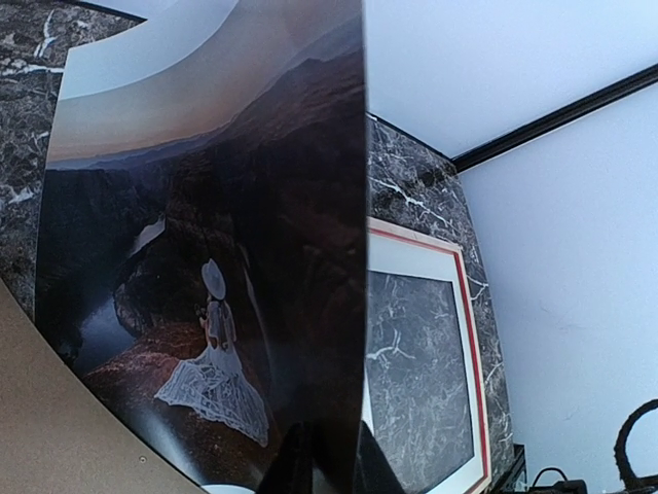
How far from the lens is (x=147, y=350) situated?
0.219 metres

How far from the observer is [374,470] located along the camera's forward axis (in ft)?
0.210

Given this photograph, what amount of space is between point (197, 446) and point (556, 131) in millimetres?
898

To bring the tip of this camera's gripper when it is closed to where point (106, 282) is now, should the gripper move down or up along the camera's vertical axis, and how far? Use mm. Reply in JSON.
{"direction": "up", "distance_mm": 30}

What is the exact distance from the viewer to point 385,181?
0.532 m

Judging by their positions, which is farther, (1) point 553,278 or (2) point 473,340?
(1) point 553,278

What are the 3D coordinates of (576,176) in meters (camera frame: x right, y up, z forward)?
(0.578, 0.162, 0.641)

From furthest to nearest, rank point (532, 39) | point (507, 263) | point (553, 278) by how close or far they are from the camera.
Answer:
point (507, 263) → point (553, 278) → point (532, 39)

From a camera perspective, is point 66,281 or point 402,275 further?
point 402,275

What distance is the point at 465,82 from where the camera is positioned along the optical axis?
544mm

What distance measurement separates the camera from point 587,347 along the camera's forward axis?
59.2cm

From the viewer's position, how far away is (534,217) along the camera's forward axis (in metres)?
0.714

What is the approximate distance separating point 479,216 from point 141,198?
2.580 ft

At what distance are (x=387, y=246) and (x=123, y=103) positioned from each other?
0.364 meters

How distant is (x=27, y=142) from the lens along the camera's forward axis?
0.199 meters

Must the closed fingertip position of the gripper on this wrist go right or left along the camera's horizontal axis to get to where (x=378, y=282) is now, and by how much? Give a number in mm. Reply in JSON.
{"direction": "right", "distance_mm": 72}

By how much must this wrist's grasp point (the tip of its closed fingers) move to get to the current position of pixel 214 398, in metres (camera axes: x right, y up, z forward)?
(-0.076, -0.051, 0.131)

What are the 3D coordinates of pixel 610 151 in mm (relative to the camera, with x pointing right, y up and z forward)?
(642, 213, 578)

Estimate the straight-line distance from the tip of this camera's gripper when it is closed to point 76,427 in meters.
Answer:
0.191

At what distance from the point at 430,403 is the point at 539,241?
0.492 metres

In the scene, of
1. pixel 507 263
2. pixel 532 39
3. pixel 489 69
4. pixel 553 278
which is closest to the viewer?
pixel 532 39

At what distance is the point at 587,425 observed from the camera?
557 millimetres

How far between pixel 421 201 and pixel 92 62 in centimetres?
52.9

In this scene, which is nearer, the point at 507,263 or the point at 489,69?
the point at 489,69

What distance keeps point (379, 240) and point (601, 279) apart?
0.540 metres

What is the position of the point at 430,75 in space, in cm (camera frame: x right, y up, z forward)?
(18.2, 28.5, 51.8)

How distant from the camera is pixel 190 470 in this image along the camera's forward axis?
21.1cm
